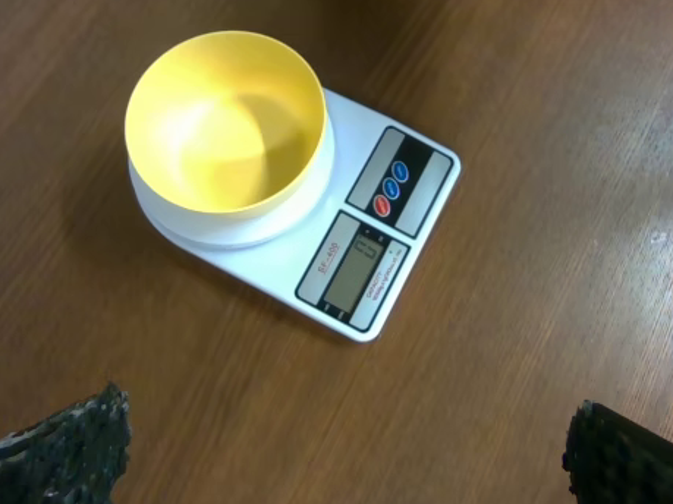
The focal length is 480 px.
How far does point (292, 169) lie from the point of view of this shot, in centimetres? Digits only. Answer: 31.9
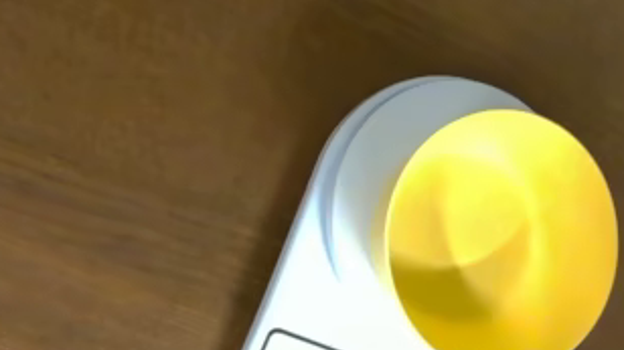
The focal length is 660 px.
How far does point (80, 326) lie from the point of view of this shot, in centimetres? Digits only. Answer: 31.9
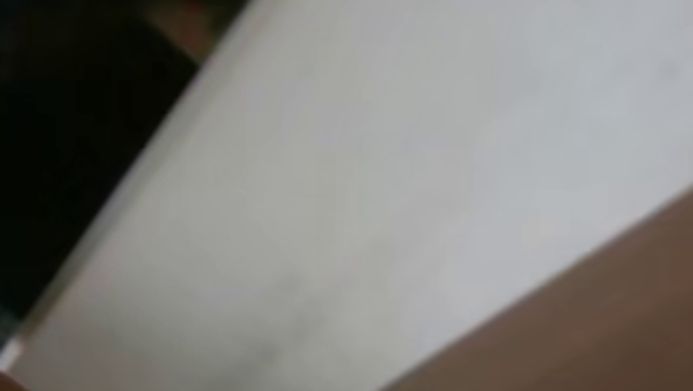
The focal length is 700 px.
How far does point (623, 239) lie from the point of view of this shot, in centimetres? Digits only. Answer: 60.3
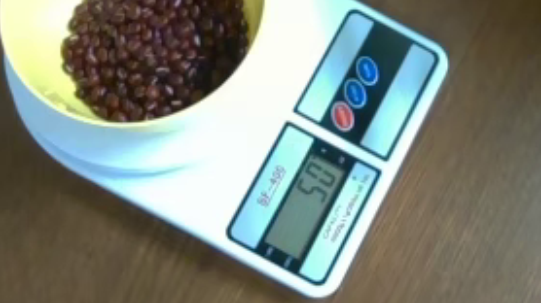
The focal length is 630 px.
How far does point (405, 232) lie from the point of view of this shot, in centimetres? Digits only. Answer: 33.0
